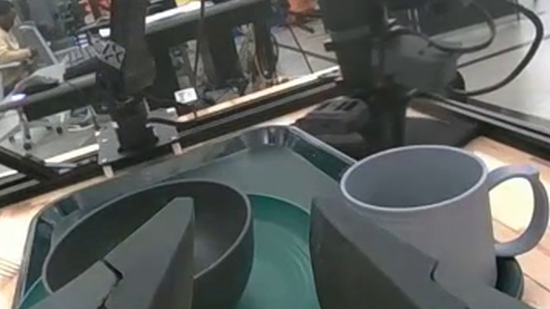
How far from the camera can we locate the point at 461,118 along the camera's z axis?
2.018ft

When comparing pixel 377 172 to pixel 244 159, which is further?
pixel 244 159

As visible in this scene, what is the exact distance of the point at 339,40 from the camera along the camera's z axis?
1.639ft

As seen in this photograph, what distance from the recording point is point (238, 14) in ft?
4.390

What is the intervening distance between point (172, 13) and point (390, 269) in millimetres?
1335

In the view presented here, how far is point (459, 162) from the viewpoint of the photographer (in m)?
0.347

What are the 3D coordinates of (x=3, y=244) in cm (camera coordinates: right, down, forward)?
(-33.6, 11.3, 58.5)

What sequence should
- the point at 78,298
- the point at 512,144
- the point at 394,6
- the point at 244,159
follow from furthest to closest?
the point at 244,159
the point at 512,144
the point at 394,6
the point at 78,298

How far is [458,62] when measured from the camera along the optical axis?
0.530 metres

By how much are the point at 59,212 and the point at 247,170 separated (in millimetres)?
242

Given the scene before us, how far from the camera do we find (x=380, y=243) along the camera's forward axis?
8.5 centimetres

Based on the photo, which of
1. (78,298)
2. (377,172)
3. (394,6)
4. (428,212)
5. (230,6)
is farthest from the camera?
(230,6)

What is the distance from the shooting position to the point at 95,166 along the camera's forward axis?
2.397ft

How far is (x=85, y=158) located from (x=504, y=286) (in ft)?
2.027

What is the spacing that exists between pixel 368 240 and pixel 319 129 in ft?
1.875

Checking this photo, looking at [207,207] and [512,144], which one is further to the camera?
[512,144]

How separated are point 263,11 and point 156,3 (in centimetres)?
33.8

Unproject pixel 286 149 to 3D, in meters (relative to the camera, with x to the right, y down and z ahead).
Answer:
(0.013, -0.007, 0.658)

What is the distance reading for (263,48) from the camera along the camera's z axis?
5.567 ft

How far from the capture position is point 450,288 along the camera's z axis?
0.071 m

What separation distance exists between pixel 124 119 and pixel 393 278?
27.77 inches

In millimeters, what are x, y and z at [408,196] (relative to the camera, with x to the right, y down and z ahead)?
(90, 29, 364)

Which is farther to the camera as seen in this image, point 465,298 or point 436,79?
point 436,79
